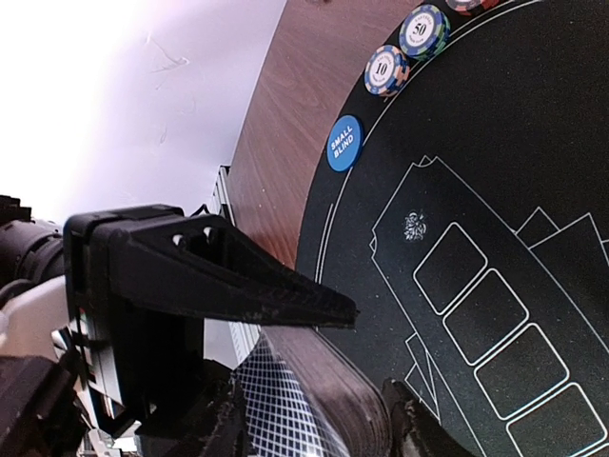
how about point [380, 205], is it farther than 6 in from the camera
yes

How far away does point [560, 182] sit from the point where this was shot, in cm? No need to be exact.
11

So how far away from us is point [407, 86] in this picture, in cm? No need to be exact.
20

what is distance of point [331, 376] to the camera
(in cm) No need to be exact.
7

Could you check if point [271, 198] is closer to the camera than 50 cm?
yes

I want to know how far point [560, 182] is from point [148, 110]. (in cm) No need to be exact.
65

